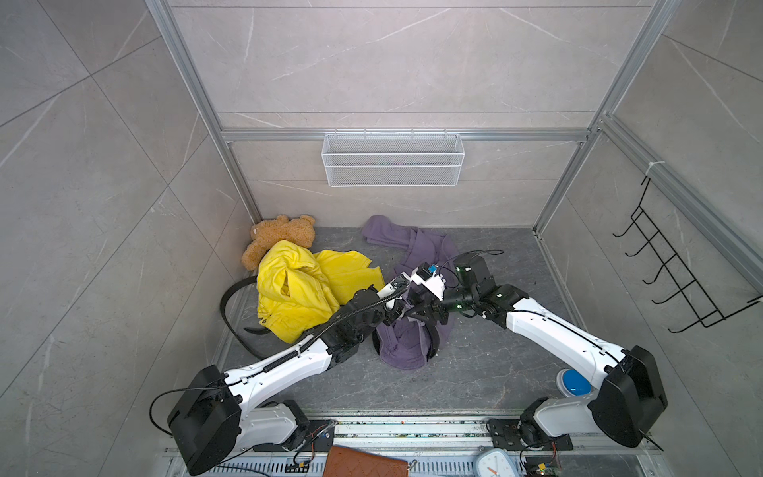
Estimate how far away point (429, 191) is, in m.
1.129
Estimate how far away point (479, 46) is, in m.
0.760
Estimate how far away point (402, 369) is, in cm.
84.0
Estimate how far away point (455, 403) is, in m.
0.804
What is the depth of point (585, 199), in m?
0.986
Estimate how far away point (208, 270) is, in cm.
88.8
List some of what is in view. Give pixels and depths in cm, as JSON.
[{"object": "brown teddy bear", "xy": [301, 231], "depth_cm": 108.8}, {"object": "white wire mesh basket", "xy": [355, 165], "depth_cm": 95.1}]
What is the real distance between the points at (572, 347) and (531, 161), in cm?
77.2
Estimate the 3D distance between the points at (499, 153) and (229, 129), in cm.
89.8
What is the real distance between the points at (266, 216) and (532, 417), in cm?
112.7
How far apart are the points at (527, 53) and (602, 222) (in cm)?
56.1
